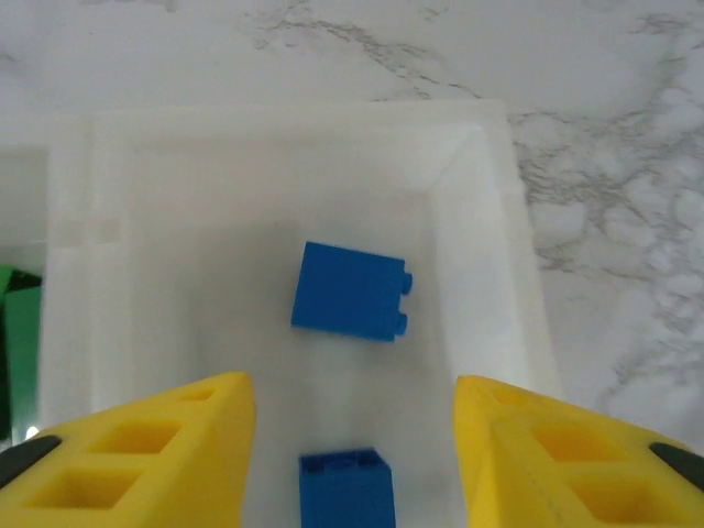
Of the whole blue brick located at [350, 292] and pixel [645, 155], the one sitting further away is pixel [645, 155].
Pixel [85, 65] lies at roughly 20 centimetres from the camera.
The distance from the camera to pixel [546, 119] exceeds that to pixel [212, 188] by 7 centimetres.
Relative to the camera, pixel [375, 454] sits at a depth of 17 centimetres.
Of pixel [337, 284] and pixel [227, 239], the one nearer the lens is pixel [337, 284].
